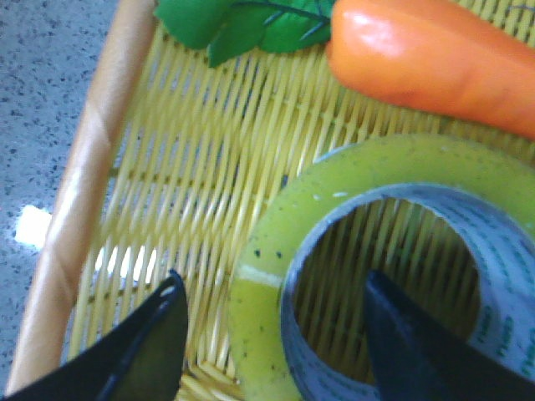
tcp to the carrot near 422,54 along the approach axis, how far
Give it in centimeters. 5.4
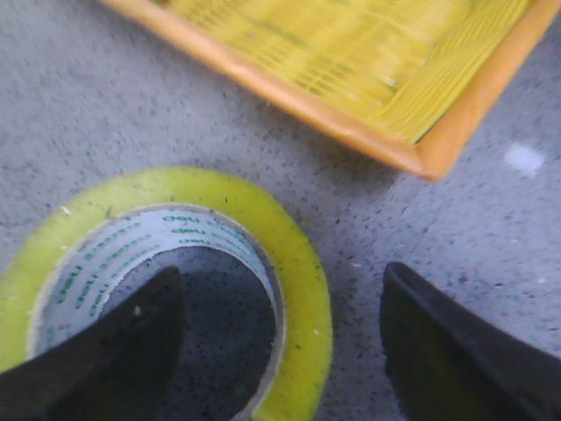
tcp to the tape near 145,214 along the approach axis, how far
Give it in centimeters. 4.4
